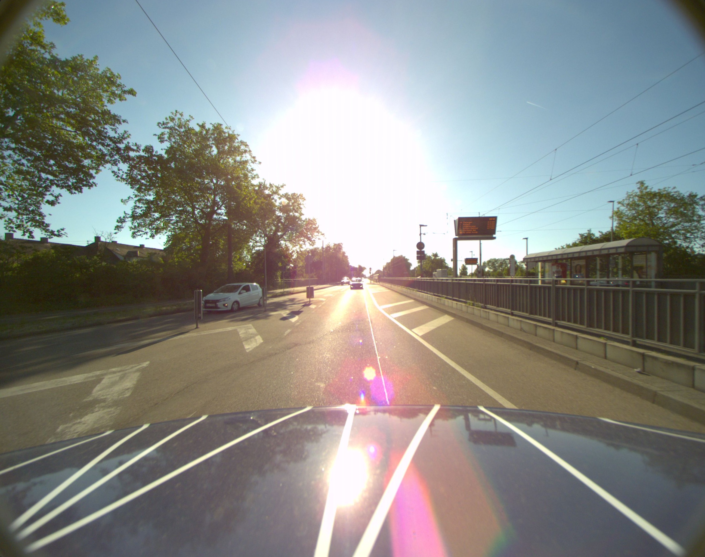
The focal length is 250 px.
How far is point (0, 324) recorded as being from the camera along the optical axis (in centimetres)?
984

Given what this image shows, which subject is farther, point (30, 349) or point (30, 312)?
point (30, 312)

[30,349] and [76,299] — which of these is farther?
[76,299]

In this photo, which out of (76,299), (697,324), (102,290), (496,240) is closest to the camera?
(697,324)

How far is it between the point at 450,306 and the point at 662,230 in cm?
2948

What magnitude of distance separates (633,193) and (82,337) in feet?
147

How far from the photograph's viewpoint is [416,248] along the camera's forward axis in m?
17.2

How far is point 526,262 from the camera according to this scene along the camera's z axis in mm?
21020

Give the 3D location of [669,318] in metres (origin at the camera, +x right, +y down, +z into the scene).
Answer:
(3.89, 0.46, 3.05)

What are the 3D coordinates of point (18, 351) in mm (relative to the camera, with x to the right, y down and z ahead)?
(-9104, 1895, 6725)

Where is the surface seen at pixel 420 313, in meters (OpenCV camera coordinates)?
(2.92, 1.41, 10.80)

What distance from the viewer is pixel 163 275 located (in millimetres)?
18612

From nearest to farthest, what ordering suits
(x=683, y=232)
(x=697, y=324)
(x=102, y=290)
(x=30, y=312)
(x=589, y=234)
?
1. (x=697, y=324)
2. (x=30, y=312)
3. (x=102, y=290)
4. (x=683, y=232)
5. (x=589, y=234)

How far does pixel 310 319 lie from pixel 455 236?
7182 millimetres

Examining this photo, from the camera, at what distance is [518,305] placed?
607cm

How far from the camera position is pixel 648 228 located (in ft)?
83.3

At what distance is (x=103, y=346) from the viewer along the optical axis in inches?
271

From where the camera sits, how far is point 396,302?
15.7m

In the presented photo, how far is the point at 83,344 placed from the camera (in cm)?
716

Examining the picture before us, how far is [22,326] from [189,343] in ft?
27.1

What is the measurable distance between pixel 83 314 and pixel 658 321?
19473 millimetres

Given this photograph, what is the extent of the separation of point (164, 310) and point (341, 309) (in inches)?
386

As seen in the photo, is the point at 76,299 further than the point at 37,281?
Yes
